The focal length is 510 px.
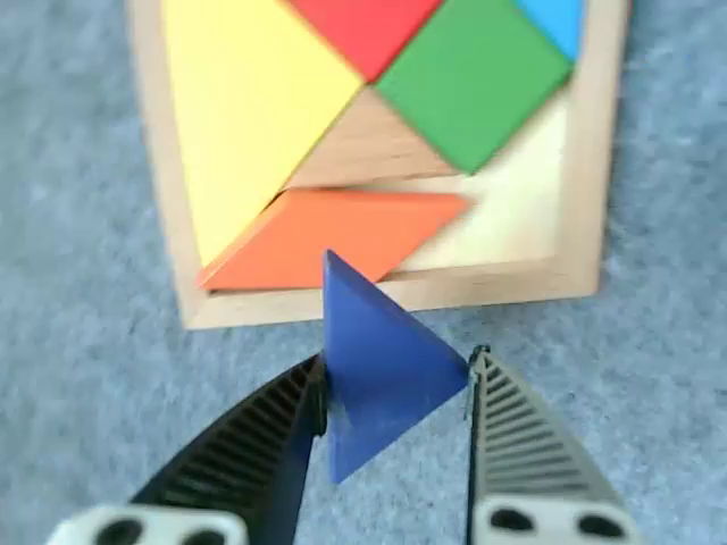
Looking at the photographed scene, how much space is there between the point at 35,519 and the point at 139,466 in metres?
0.058

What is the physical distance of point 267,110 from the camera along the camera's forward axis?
131mm

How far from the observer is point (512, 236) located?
14.5 cm

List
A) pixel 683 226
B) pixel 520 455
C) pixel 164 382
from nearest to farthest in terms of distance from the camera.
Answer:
pixel 520 455
pixel 683 226
pixel 164 382

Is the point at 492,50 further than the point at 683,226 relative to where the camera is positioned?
No

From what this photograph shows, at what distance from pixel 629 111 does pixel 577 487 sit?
0.100 metres

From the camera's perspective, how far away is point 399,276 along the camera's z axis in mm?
150

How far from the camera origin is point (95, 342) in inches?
6.65

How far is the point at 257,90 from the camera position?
0.129 metres

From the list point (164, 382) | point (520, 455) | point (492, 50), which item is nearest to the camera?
point (520, 455)

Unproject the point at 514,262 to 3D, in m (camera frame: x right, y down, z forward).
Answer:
(0.043, -0.003, 0.146)

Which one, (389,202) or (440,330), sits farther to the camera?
(440,330)

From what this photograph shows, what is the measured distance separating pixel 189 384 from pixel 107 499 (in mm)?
66

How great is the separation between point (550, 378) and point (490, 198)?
0.065 metres

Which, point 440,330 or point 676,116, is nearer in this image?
point 676,116

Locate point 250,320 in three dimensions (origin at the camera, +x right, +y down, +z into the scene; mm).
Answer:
(-34, 14, 155)

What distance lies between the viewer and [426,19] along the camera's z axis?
12.0cm

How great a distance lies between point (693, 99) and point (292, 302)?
0.396 ft

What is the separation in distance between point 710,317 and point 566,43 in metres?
0.095

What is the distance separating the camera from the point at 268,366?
169 millimetres

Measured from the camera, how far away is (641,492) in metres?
0.180

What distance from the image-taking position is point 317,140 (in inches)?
5.30

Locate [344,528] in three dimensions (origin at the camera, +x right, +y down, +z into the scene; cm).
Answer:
(-0.7, 9.7, 19.5)
